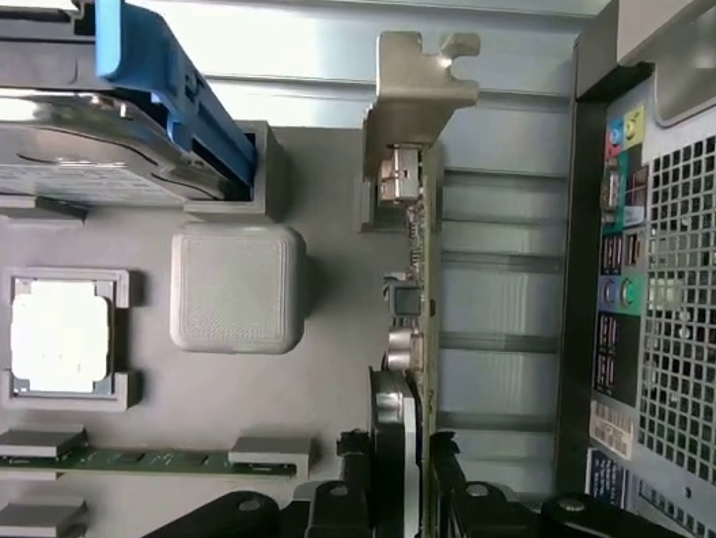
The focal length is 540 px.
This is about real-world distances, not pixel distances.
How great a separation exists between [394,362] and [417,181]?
0.172 feet

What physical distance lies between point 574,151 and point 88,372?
0.244 m

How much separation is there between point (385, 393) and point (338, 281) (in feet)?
0.384

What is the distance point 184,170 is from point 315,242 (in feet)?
0.320

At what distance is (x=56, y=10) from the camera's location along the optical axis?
111mm

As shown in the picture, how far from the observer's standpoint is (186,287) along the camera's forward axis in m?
0.116

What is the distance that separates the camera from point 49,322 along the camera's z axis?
0.241 m

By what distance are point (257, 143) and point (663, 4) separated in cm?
15.3

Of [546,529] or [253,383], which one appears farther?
[253,383]

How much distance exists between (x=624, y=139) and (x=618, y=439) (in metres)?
0.128

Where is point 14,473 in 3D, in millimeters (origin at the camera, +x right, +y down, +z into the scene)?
(-149, 89, 228)

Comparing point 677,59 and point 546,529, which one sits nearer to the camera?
point 546,529

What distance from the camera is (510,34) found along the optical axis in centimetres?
26.4

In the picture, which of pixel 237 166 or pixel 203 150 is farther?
pixel 237 166

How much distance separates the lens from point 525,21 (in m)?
0.265

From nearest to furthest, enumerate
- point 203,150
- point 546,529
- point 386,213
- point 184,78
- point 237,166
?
1. point 546,529
2. point 184,78
3. point 203,150
4. point 237,166
5. point 386,213

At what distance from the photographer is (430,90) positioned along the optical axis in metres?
0.127

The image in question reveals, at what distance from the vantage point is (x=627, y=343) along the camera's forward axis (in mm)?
217

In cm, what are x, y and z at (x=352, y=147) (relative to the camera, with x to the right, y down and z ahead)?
(-0.2, -5.8, 25.9)

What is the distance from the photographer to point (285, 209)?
25.7cm

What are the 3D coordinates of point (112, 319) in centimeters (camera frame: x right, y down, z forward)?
(-11.3, 2.3, 24.5)

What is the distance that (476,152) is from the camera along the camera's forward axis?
0.264 meters

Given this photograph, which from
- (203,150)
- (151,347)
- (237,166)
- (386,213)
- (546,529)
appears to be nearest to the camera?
(546,529)
